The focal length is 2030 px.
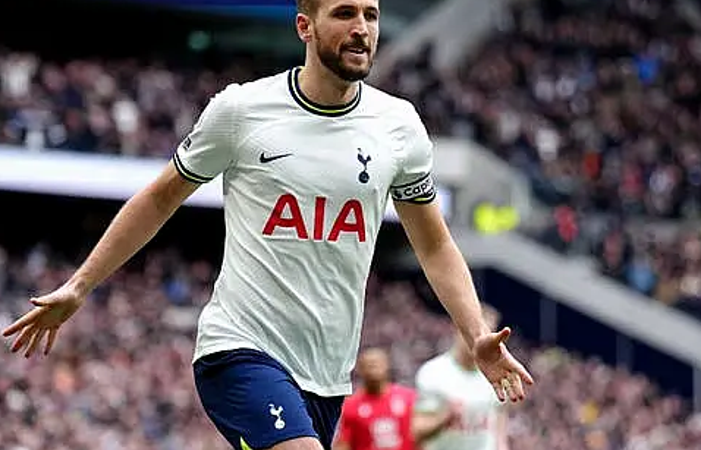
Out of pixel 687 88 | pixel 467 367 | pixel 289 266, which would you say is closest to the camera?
pixel 289 266

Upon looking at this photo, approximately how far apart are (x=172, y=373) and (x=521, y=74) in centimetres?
1423

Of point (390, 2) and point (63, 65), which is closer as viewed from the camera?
point (63, 65)

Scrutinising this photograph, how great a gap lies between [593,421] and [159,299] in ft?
20.4

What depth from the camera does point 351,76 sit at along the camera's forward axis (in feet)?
22.3

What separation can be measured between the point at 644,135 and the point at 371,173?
2932cm

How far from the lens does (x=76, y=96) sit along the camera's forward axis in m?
28.6

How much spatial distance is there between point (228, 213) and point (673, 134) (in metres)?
29.7

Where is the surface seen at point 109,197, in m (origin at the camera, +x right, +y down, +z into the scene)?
(-3.53, -0.41, 29.68)

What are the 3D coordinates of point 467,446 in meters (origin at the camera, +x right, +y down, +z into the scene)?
(0.67, 1.28, 11.78)

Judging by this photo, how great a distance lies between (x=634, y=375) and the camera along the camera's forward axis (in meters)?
33.8

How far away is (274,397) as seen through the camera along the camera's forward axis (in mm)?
6691

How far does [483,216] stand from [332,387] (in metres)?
27.2

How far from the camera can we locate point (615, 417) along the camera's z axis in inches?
1114

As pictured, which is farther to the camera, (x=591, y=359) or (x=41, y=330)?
(x=591, y=359)

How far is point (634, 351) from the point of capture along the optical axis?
112 feet

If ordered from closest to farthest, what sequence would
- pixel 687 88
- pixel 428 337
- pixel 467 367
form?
pixel 467 367 → pixel 428 337 → pixel 687 88

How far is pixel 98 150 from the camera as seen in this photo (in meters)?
28.9

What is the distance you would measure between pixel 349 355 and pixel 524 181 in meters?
27.2

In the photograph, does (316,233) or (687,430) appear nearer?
(316,233)

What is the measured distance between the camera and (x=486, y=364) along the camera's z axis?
679 centimetres

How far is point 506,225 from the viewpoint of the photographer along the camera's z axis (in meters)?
34.2

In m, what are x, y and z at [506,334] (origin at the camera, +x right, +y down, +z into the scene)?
(0.50, 0.35, 6.51)
